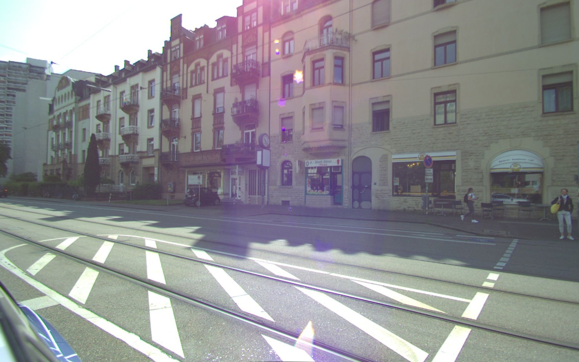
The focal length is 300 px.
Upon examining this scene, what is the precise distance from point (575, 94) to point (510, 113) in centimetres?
257

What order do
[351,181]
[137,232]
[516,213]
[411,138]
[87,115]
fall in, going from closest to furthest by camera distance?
[137,232] < [516,213] < [411,138] < [351,181] < [87,115]

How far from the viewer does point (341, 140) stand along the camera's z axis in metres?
20.9

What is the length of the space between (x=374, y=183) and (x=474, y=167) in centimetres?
565

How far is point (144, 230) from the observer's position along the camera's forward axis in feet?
34.8

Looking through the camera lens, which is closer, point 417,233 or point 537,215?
point 417,233

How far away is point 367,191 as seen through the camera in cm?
2046

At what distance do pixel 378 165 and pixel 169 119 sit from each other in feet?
81.8

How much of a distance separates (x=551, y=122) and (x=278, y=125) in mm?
17048

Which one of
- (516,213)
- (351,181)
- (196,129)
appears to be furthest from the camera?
(196,129)

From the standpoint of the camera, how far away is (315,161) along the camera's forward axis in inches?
881

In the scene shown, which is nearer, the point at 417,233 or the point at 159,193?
the point at 417,233

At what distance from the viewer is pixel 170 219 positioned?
15.9 metres

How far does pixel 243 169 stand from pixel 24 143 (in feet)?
243

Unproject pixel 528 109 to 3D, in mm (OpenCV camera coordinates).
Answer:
(12413, -3466, 15348)

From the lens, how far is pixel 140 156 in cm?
3743

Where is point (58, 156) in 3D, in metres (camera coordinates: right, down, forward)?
(-38.83, -3.99, 51.44)

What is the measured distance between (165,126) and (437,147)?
27112 mm

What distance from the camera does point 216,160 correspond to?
2933 cm

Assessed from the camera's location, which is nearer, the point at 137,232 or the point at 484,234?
the point at 137,232

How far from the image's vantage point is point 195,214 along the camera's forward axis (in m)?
20.4

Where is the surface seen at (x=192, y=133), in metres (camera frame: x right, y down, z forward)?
(-9.79, -4.76, 31.80)

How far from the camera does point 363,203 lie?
2053cm
